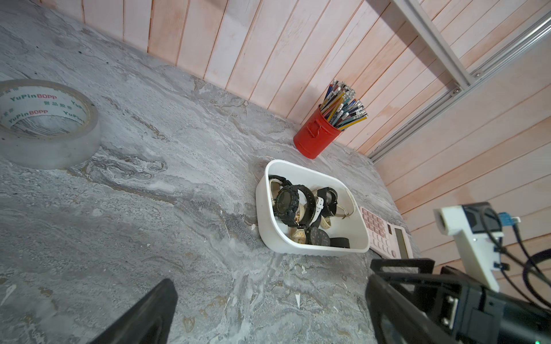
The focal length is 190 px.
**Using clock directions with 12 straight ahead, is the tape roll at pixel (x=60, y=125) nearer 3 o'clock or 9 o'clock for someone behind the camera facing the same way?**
9 o'clock

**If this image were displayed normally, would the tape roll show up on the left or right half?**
left

